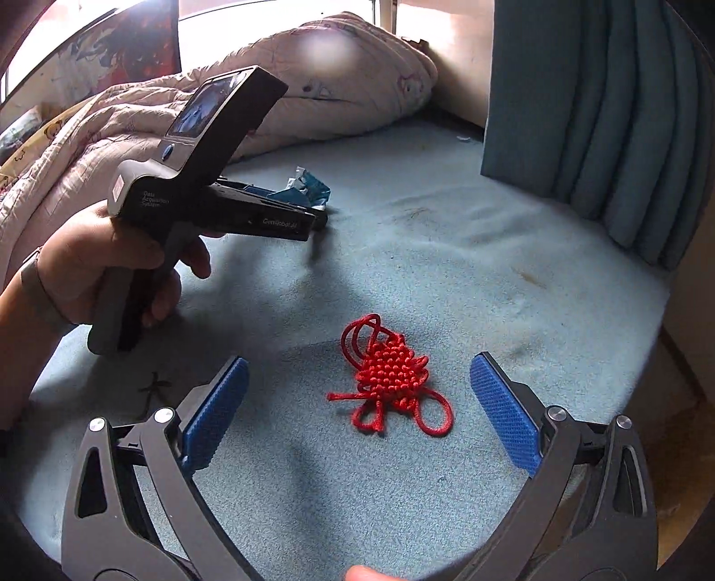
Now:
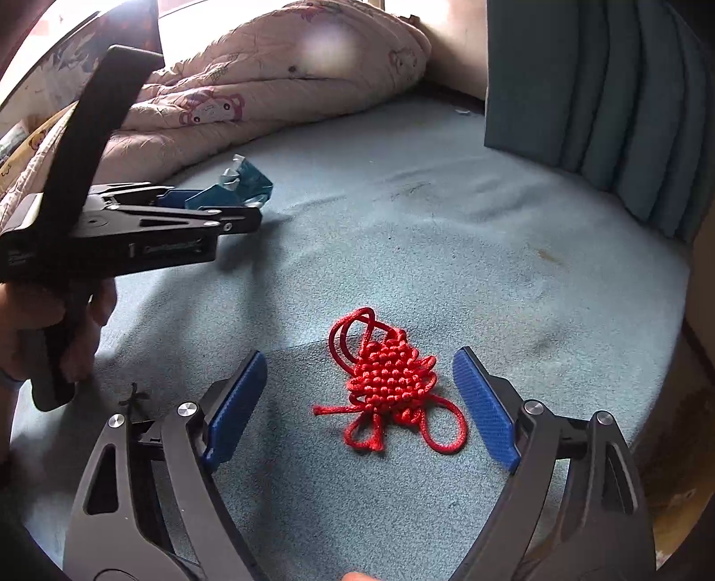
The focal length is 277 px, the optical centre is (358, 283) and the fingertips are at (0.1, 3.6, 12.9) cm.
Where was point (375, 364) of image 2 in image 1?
[379, 360]
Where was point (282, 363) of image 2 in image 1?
[299, 358]
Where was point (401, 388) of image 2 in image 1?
[399, 380]
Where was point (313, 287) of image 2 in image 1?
[325, 296]
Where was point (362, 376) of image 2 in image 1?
[368, 369]
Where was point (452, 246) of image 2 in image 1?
[446, 267]
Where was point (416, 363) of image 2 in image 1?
[412, 361]
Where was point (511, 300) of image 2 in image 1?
[493, 315]
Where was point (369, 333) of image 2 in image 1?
[374, 336]
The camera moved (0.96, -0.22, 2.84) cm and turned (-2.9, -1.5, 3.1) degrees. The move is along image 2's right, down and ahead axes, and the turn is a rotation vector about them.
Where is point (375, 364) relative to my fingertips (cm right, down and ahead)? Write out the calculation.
Same point in image 1: (379, 360)
Lens distortion: small
Corrected for the turn = (379, 360) rotated by (2.9, 1.5, -3.1) degrees = (390, 344)
Parallax in y = 344 - 364 = -20 px
Pixels from centre = 344 - 283 = 61 px
Depth = (focal length * move down - pixels from centre * move ahead) / parallax = (277 * (-0.22) - 61 * 2.84) / (-20) = (-60.94 - 173.24) / (-20) = -234.18 / (-20) = 11.7 cm
Right of the camera ≈ 0.7 cm
Down from the camera ≈ 3.6 cm
Offset = (right, down, depth) - fingertips = (0.7, 3.6, 11.7) - (0.1, 3.6, 12.9) = (0.6, 0.0, -1.2) cm
Between the fingers? yes
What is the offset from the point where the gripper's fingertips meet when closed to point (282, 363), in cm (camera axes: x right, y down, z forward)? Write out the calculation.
Same point in image 1: (299, 358)
Lens distortion: small
Corrected for the turn = (299, 358) rotated by (2.9, 1.5, -3.1) degrees = (311, 346)
Parallax in x = 311 - 282 = 29 px
Pixels from centre = 311 - 358 = -47 px
Depth = (focal length * move right - pixels from centre * move ahead) / parallax = (277 * 0.96 - (-47) * 2.84) / 29 = (265.92 - (-133.48)) / 29 = 399.4 / 29 = 13.8 cm
Right of the camera ≈ -4.0 cm
Down from the camera ≈ 4.2 cm
Offset = (right, down, depth) - fingertips = (-4.0, 4.2, 13.8) - (0.1, 3.6, 12.9) = (-4.1, 0.6, 0.9) cm
Between the fingers? maybe
